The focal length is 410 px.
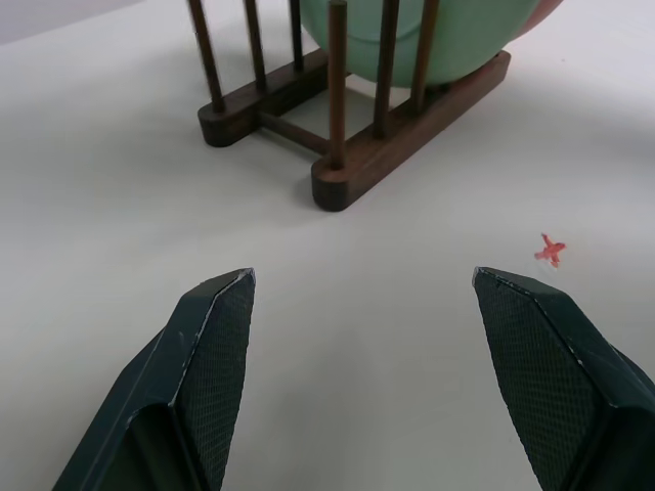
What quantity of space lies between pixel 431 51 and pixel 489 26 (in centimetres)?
3.2

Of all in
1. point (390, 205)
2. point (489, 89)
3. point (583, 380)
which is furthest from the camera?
point (489, 89)

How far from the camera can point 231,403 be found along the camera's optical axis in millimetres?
80

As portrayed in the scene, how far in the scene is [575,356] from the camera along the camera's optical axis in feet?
0.211

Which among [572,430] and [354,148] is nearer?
[572,430]

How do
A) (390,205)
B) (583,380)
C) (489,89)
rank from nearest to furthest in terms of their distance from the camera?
(583,380)
(390,205)
(489,89)

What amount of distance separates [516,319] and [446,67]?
7.78 inches

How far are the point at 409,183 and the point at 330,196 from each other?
2.04 inches

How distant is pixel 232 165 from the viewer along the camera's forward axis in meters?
0.246

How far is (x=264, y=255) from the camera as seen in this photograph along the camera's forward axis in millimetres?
196

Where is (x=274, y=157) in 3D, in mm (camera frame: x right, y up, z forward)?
(-33, 56, 252)

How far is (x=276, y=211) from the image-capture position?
218 millimetres

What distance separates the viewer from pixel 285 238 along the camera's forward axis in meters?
0.204

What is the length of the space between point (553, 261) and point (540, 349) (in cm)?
13.6

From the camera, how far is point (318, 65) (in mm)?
298

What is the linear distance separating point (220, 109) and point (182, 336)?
0.703ft

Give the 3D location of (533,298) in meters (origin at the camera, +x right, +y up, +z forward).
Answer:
(0.039, -0.010, 0.077)

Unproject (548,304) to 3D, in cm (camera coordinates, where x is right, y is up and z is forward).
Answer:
(4.1, -1.1, 7.5)

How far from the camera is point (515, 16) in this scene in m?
0.203

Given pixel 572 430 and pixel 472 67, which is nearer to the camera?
pixel 572 430

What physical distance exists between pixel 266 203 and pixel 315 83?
0.417 feet

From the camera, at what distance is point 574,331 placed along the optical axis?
2.70 inches

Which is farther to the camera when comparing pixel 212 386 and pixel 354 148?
pixel 354 148
